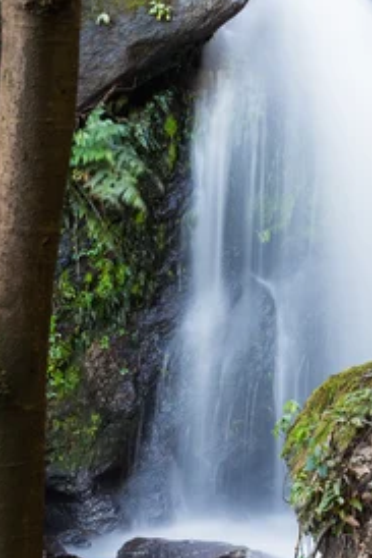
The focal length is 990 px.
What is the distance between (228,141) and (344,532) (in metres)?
4.73

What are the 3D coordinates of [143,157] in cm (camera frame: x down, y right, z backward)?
(-87, -30, -725)

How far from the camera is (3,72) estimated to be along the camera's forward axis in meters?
1.37

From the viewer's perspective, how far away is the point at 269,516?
6.79 metres

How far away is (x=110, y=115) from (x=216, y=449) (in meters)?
2.53

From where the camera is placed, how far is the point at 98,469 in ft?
22.9

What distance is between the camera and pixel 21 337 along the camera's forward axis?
1389 millimetres

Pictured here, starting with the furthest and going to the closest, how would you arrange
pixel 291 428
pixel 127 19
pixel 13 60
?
pixel 127 19, pixel 291 428, pixel 13 60

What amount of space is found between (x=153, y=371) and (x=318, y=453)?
3.95 metres

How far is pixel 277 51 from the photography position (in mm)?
8212

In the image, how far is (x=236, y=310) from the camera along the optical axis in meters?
7.48

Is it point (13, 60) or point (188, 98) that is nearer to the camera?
point (13, 60)

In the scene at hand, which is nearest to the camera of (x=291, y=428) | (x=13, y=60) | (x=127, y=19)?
(x=13, y=60)

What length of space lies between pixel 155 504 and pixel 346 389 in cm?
354

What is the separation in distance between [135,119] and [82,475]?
257cm

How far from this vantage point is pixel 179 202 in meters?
7.46

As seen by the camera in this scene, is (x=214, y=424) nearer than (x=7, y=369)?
No

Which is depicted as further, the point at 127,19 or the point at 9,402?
the point at 127,19

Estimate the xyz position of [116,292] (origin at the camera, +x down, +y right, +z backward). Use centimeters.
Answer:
(10, -50, -727)

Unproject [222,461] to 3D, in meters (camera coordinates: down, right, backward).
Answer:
(1.32, 0.27, -7.17)

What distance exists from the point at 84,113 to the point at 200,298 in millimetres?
1585

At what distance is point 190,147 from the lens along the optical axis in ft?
24.7

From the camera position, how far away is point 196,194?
295 inches
